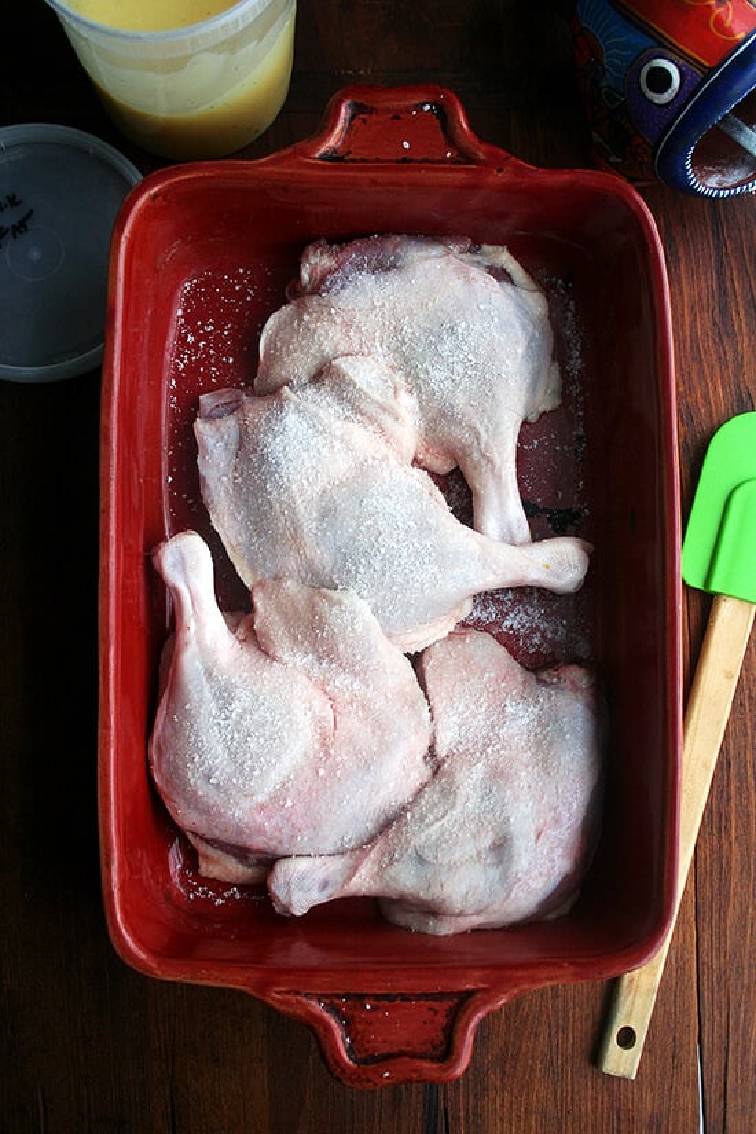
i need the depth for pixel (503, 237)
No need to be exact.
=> Around 652 millimetres.
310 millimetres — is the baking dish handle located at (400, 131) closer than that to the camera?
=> no
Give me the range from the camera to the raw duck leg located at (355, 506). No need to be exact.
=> It's roughly 616 millimetres from the lens.
